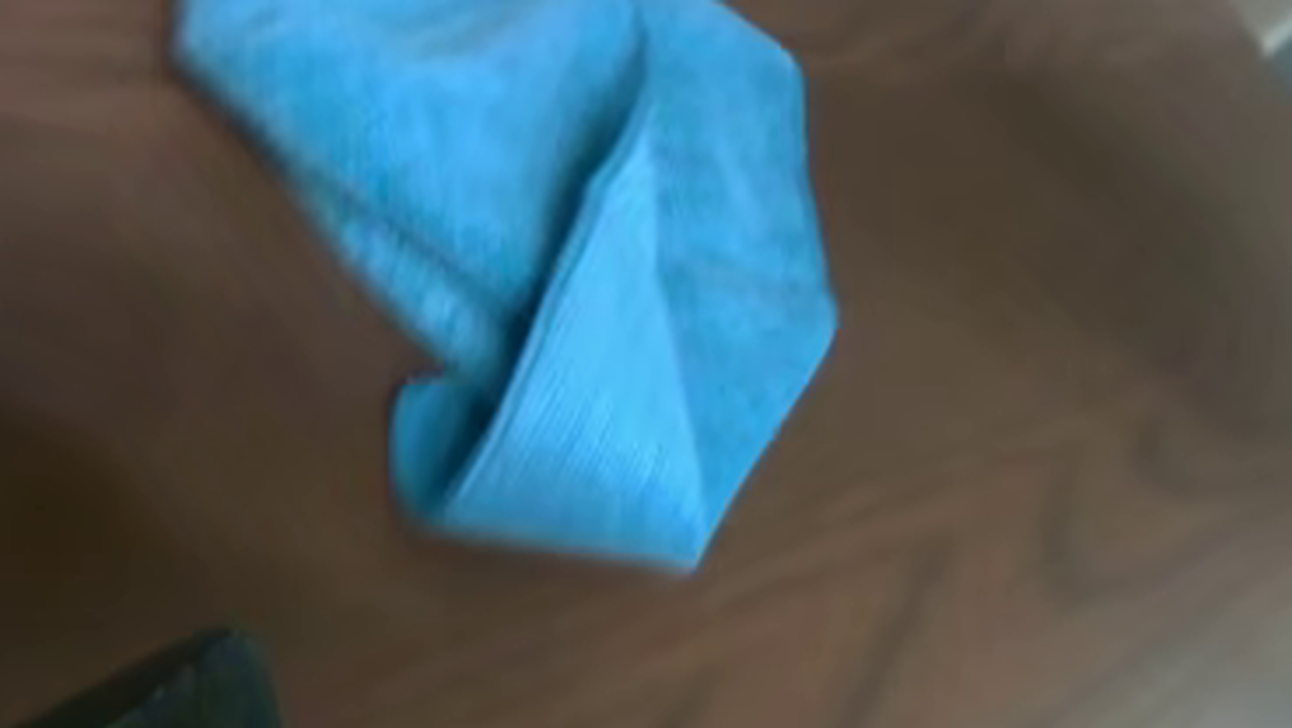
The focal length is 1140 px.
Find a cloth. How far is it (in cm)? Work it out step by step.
Pixel: (526, 117)
Edge pixels: (180, 22), (796, 398)
Apparent size = sqrt((796 - 180)^2 + (398 - 22)^2) = 722 px
Real size ≈ 19.3 cm
Distance from the camera = focal length * real size / apparent size = 1140 * 19.3 / 722 = 30.5 cm
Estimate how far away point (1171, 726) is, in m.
0.387
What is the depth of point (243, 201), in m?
0.282
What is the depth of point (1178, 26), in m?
0.764
